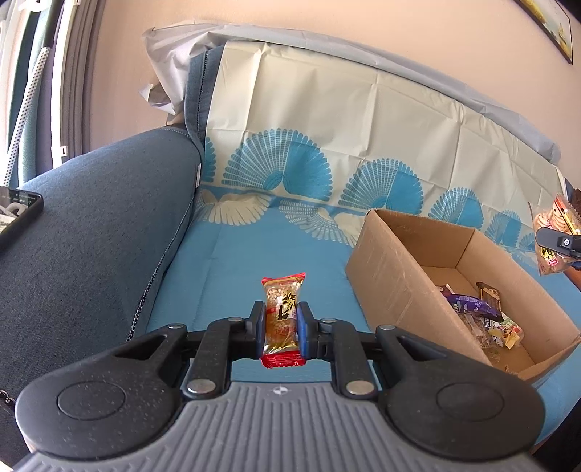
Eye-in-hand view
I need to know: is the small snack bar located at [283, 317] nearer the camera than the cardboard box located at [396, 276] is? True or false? true
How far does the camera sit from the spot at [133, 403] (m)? Approximately 0.048 metres.
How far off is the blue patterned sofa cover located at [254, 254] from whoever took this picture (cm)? The camera is 47.1 centimetres from the blue patterned sofa cover located at [254, 254].
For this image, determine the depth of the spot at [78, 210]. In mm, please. 190 millimetres or so.
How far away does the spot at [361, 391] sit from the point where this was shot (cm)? 5.8 centimetres or so.
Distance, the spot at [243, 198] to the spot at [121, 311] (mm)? My estimate is 446 millimetres.
